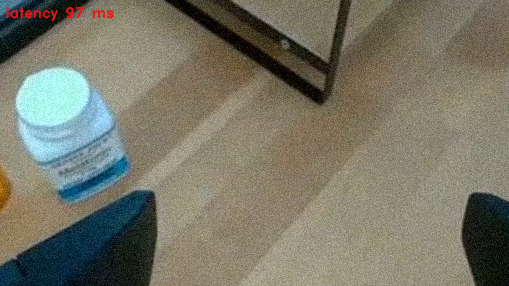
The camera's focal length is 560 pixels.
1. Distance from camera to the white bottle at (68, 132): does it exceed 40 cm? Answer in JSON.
{"estimate": false}
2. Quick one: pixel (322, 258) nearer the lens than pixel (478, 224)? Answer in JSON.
{"estimate": false}
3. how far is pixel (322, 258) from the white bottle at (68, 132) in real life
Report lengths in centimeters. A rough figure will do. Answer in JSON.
{"estimate_cm": 16}
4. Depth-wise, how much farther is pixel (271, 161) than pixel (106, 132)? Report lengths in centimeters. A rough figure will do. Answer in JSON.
{"estimate_cm": 5}
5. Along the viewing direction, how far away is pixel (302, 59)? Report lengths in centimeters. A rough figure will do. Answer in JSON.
{"estimate_cm": 40}
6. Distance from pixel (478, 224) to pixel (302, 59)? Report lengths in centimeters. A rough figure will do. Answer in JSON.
{"estimate_cm": 31}
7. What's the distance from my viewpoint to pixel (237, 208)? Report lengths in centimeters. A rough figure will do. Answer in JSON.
{"estimate_cm": 36}
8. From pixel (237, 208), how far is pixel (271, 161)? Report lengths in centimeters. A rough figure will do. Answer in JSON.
{"estimate_cm": 4}
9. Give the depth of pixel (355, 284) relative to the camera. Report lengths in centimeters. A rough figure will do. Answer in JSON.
{"estimate_cm": 33}
